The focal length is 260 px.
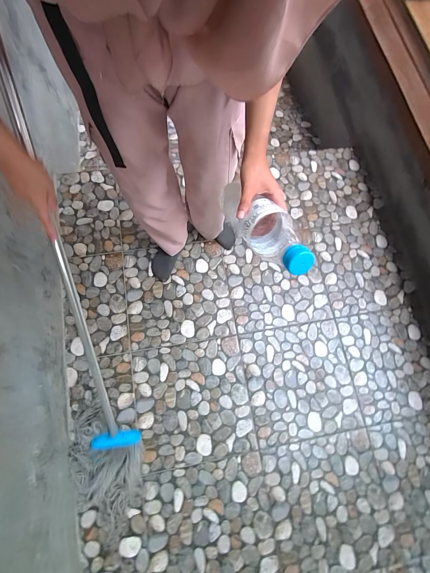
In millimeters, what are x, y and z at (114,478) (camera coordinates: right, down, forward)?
(-318, 604, 828)

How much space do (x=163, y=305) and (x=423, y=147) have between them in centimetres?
115.5

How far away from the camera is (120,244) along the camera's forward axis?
3.534 feet

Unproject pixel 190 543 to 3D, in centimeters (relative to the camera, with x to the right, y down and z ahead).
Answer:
(-7.5, 78.8, 80.7)

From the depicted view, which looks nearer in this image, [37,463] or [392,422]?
[37,463]

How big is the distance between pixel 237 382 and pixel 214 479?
311 millimetres

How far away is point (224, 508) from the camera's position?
2.756 ft

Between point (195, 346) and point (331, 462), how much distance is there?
1.982 feet

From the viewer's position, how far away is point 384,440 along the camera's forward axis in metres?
0.918

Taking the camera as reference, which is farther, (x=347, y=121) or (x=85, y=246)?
(x=347, y=121)

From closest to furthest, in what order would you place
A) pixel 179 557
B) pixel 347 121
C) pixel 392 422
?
pixel 179 557 → pixel 392 422 → pixel 347 121

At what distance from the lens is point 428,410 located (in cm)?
94.5

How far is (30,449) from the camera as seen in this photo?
677mm

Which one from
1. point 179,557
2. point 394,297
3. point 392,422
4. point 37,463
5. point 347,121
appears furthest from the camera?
point 347,121

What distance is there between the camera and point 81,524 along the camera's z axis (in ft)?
2.662

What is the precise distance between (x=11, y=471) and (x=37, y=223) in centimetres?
71.1

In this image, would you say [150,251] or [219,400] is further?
[150,251]

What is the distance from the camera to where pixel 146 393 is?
92.9 cm

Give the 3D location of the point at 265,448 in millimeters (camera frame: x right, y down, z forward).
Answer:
(173, 556, 903)

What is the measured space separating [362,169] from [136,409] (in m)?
1.427

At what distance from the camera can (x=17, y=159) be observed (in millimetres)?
378

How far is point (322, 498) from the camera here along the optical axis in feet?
2.829

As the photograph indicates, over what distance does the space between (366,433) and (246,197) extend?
0.978 meters
